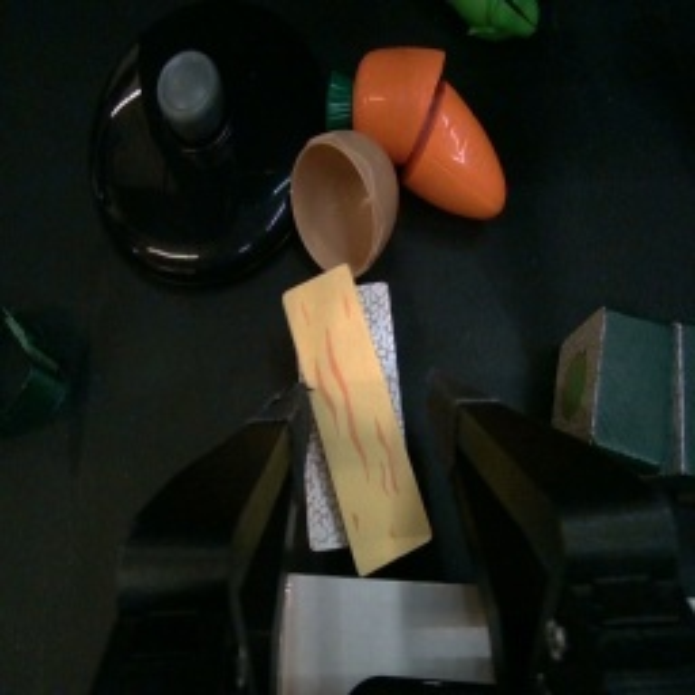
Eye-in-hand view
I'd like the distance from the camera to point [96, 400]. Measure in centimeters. 20
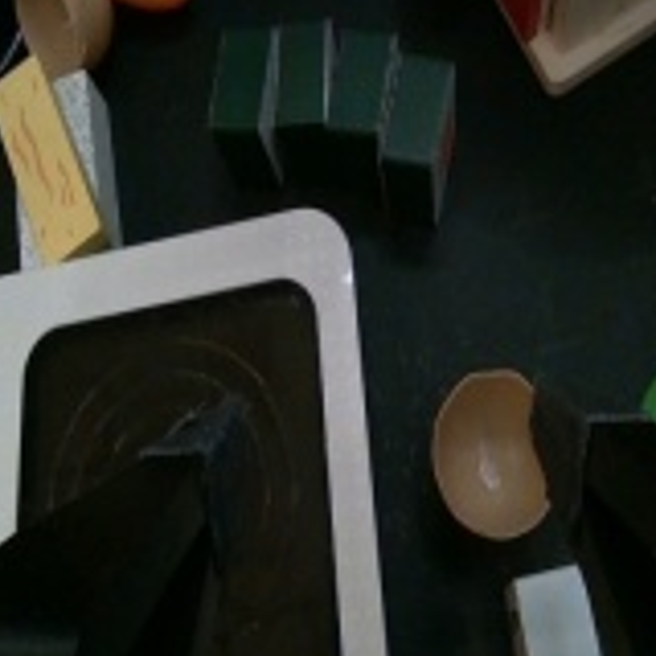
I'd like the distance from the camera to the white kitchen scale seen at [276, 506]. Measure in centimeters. 24
